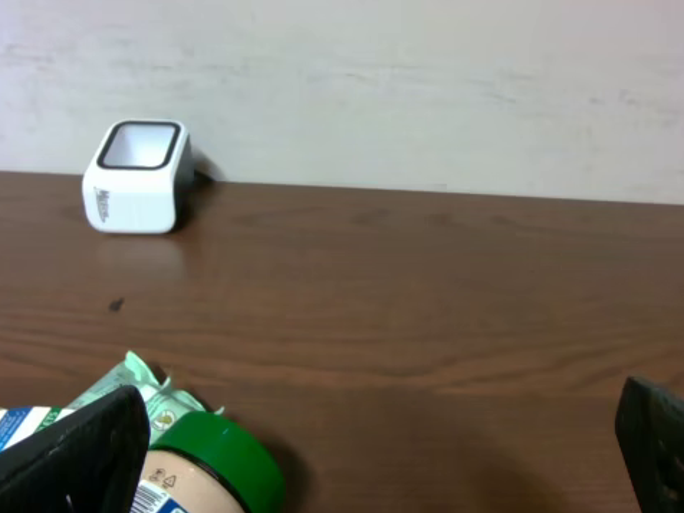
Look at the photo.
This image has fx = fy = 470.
Question: Which sits closer to the camera, the spot at x=137, y=272 or the spot at x=512, y=367, in this frame?
Answer: The spot at x=512, y=367 is closer.

Question: Which is closer to where the photo was taken from, the spot at x=296, y=92 or the spot at x=318, y=329?
Answer: The nearer one is the spot at x=318, y=329.

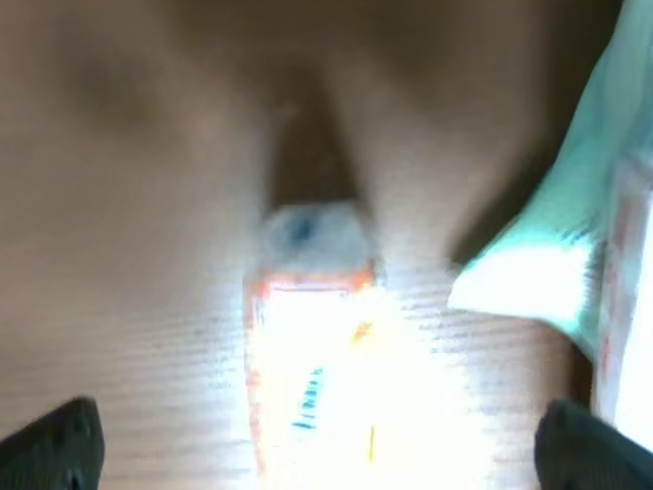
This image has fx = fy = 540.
Question: Which sits closer to the camera, the spot at x=587, y=30 or the spot at x=10, y=466, in this frame?
Answer: The spot at x=10, y=466 is closer.

Question: Which is closer to where the photo was taken from, the spot at x=182, y=339 or the spot at x=307, y=419?
Answer: The nearer one is the spot at x=307, y=419.

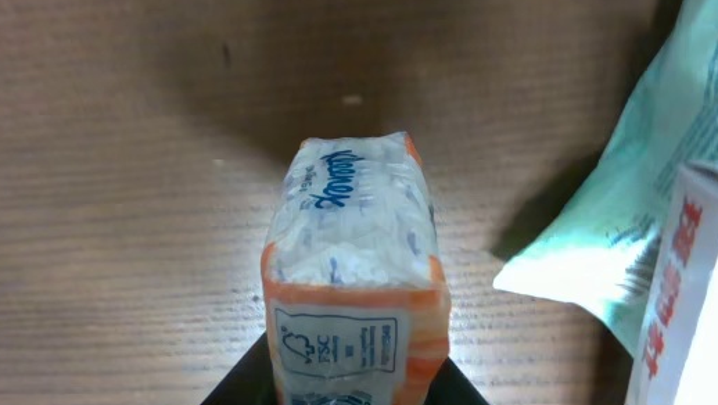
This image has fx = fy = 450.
Question: Which sits closer to the camera, the spot at x=661, y=272 or the spot at x=397, y=316, in this frame?
Answer: The spot at x=397, y=316 is closer.

Question: Which is closer to where the photo was taken from, the spot at x=564, y=72 or the spot at x=607, y=402?
Answer: The nearer one is the spot at x=564, y=72.

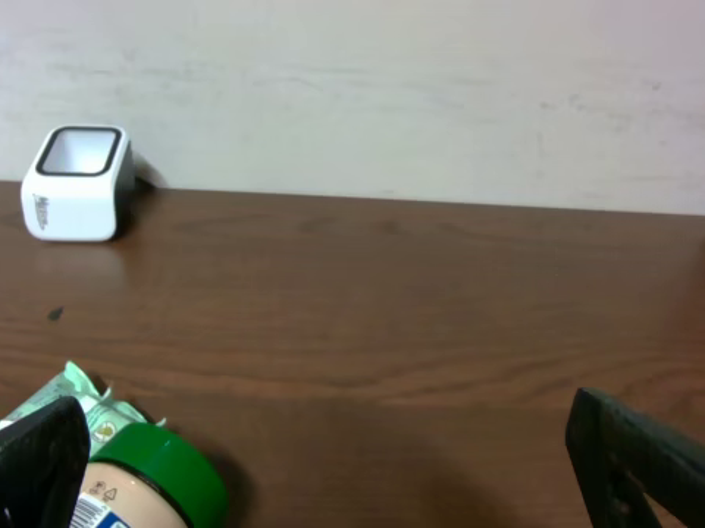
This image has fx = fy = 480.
Question: Which sits closer to the camera, the spot at x=204, y=101 or the spot at x=116, y=210, in this frame?
Answer: The spot at x=116, y=210 is closer.

Question: Which is closer to where the photo was taken from, the spot at x=325, y=414 or the spot at x=41, y=449?
Answer: The nearer one is the spot at x=41, y=449.

